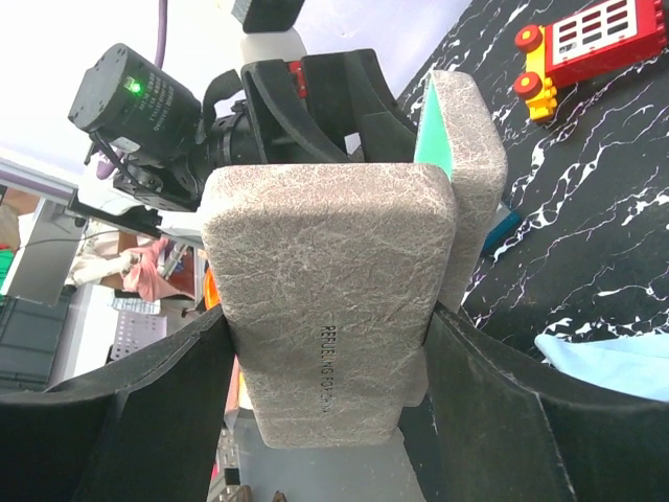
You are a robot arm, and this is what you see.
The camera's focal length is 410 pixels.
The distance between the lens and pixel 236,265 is 4.1 inches.
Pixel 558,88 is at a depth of 17.9 inches.
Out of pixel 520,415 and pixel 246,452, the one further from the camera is pixel 246,452.
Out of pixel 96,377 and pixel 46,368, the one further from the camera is pixel 46,368.
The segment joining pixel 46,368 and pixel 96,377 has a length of 99.3 inches.
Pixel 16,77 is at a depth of 23.6 inches.
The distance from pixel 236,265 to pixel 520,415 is 2.8 inches.
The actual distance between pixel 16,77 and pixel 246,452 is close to 27.9 inches.
